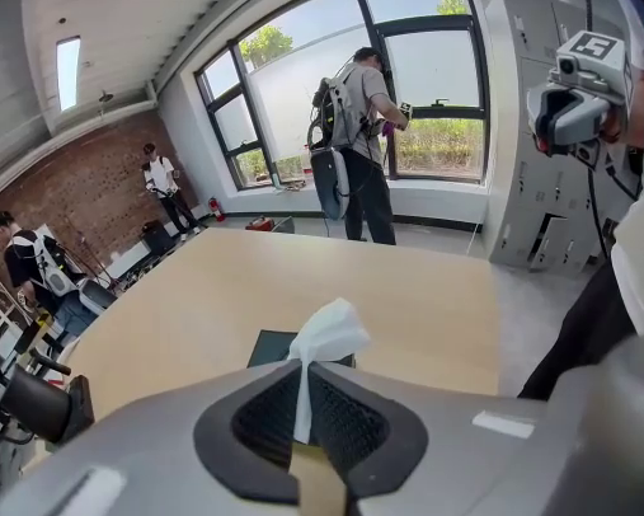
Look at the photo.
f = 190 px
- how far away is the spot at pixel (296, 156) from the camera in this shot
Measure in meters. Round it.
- 2.4 metres
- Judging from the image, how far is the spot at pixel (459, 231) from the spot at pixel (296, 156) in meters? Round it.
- 2.1 metres
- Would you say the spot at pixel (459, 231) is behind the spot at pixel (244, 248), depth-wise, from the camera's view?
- Yes
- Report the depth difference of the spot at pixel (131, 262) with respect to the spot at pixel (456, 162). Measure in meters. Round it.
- 0.7 metres
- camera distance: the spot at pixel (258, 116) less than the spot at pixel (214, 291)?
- No
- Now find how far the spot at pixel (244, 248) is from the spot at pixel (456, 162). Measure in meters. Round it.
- 2.2 metres
